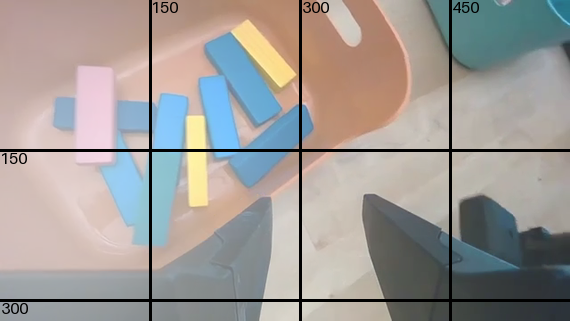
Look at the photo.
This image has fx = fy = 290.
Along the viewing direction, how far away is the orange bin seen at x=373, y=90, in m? 0.222m
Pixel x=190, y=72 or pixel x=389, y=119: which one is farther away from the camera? pixel x=190, y=72
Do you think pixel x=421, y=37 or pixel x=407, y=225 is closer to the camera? pixel x=407, y=225
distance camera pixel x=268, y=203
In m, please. 0.098m
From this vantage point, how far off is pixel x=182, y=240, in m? 0.244m
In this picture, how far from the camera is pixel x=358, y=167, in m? 0.312m
